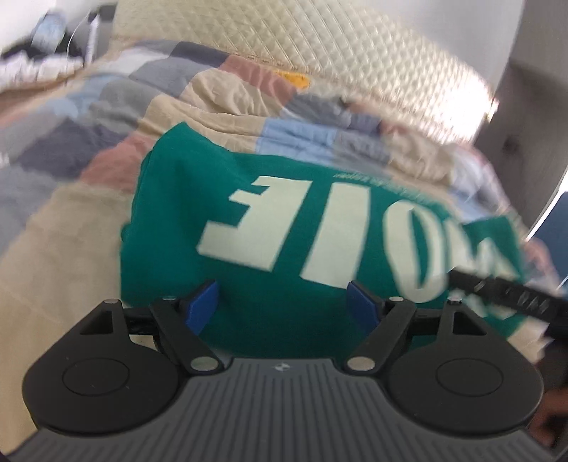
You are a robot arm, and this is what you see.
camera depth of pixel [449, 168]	693 millimeters
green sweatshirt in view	1
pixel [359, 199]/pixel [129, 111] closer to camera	pixel [359, 199]
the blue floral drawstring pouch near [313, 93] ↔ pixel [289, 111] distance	blue floral drawstring pouch not found
